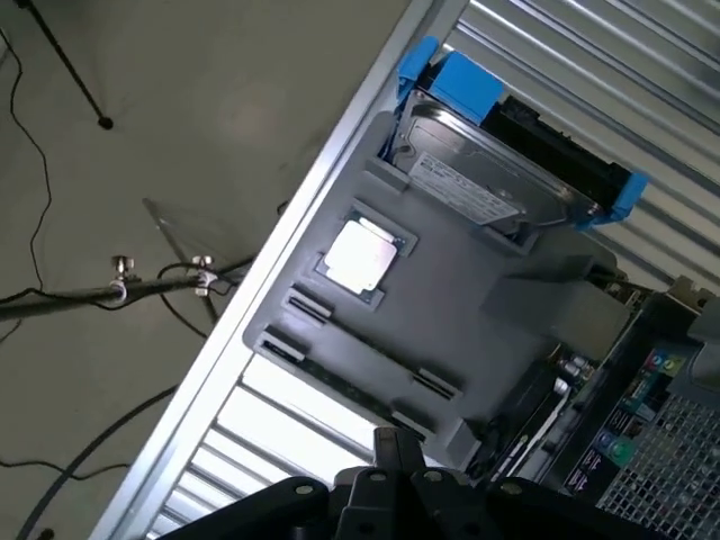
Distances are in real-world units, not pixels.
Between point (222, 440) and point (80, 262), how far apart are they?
1.092 metres

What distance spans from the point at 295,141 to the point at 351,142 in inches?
35.96

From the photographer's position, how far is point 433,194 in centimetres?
30.4

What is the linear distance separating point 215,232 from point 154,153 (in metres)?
0.273

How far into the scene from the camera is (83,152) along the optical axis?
3.932 feet

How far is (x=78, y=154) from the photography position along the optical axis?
1198 mm

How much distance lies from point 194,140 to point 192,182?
0.384 feet

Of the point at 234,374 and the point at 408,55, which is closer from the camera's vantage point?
the point at 408,55

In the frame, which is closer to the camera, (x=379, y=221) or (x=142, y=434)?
(x=379, y=221)

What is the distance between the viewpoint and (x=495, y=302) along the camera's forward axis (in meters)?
0.316

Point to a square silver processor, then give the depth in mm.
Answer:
(360, 253), 320 mm

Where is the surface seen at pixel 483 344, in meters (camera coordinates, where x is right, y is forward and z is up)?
(0.094, 0.337, -0.053)

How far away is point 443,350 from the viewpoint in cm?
33.6

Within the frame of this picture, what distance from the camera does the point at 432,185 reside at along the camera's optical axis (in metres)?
0.285

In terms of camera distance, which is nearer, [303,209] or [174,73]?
[303,209]

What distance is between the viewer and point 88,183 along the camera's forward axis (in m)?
1.199

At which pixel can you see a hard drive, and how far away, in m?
(473, 186), 0.241 m

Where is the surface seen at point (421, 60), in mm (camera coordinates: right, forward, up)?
(25, 174, 85)

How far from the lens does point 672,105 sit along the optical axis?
0.345 m

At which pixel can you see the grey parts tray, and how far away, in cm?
(506, 264), 33.5 cm
